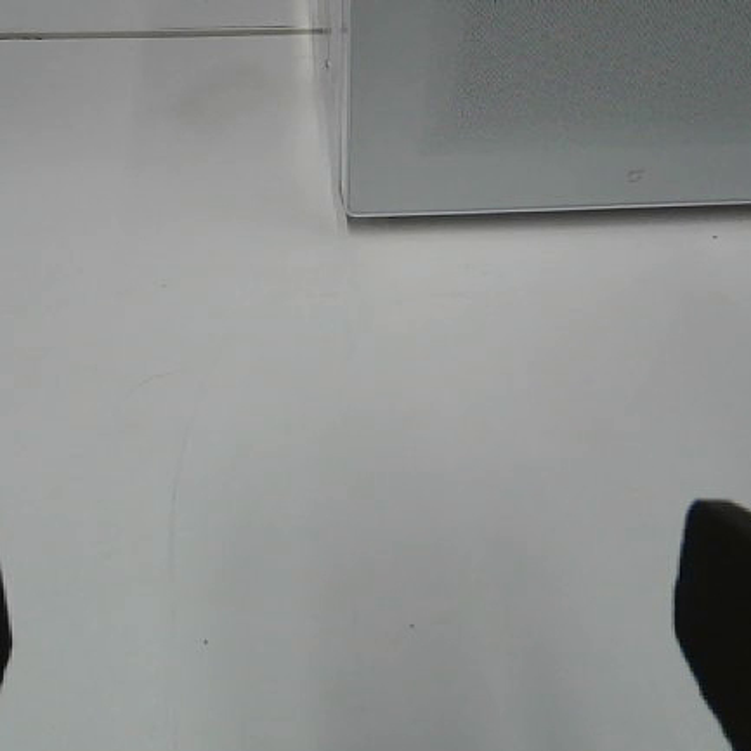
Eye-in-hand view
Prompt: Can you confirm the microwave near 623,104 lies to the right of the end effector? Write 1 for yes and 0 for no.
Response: 1

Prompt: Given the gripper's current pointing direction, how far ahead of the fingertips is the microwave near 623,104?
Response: 16.3 in

